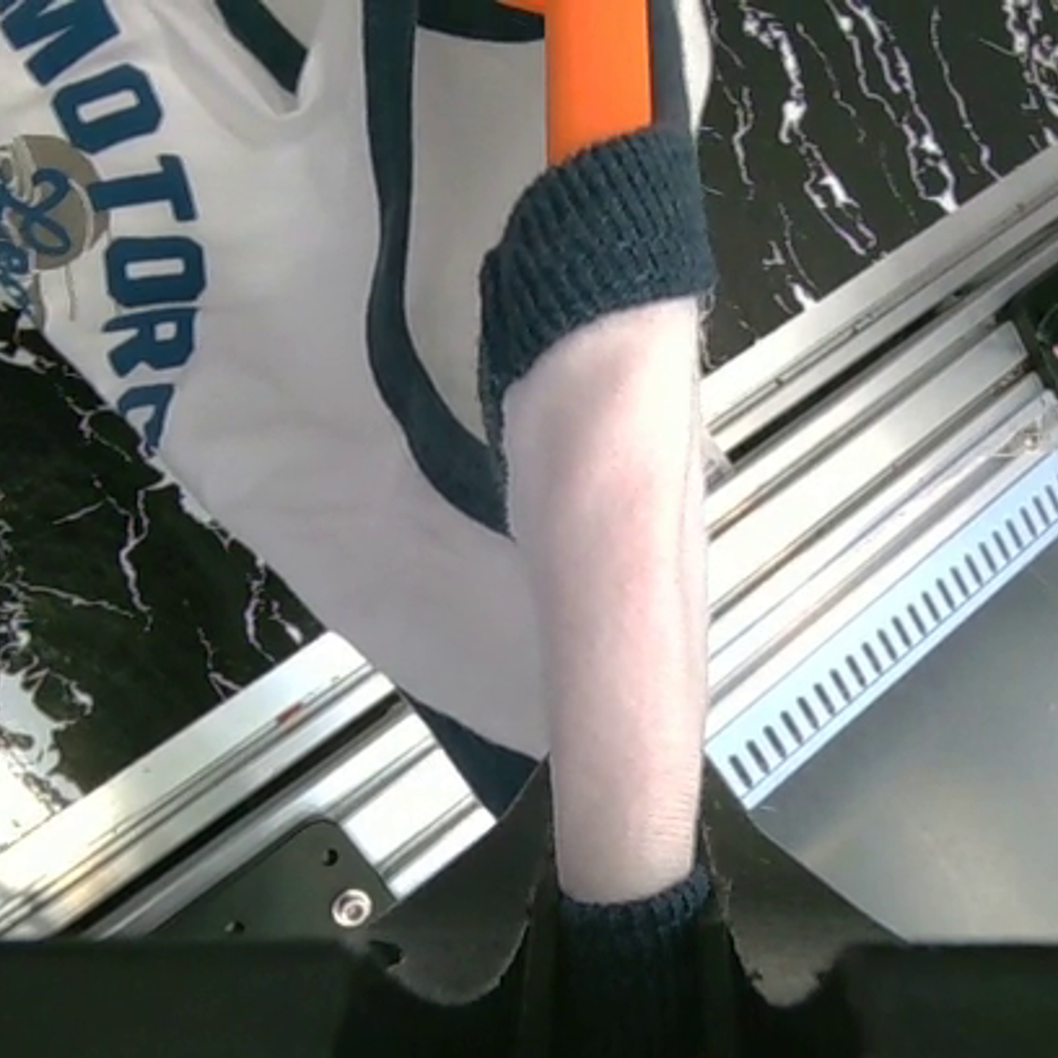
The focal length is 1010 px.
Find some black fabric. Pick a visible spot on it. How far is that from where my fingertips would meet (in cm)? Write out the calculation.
Where the fingertips would meet: pixel (638, 763), depth ≈ 14.9 cm
Black fabric: pixel (628, 965), depth ≈ 8.7 cm
Ahead = object depth - fingertip depth = 8.7 - 14.9 = -6.2 cm
Right of the fingertips ≈ 0.0 cm
Down from the fingertips ≈ 1.0 cm
Straight-line distance = √(ahead² + right² + down²) = √((-6.2)² + 0.0² + 1.0²) = 6.3 cm
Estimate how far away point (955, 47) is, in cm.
50.6
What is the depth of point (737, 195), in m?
0.454
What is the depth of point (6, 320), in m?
0.335
